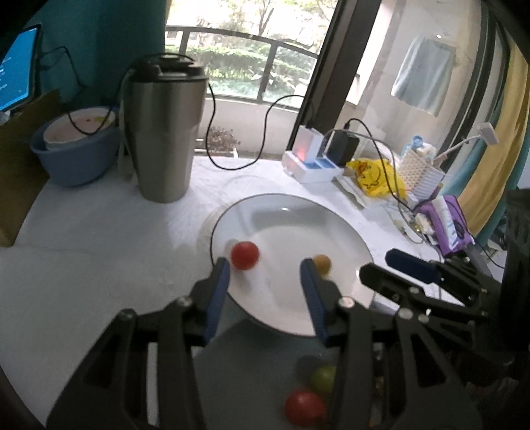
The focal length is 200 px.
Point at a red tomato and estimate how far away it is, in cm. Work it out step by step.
Pixel: (244, 255)
Edges: (229, 256), (260, 256)
Size in pixels = 260 - 229 = 31 px
Real size ≈ 2.8 cm
Depth = focal length × real size / size in pixels = 200 × 2.8 / 31 = 18.1 cm
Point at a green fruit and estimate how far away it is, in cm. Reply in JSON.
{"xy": [323, 379], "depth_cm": 11.0}
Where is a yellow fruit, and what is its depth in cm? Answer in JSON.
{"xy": [322, 263], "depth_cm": 19.5}
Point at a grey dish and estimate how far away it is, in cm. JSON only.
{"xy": [252, 370], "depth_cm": 12.6}
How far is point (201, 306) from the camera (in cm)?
7.6
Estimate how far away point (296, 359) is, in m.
0.140
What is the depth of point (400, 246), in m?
0.287
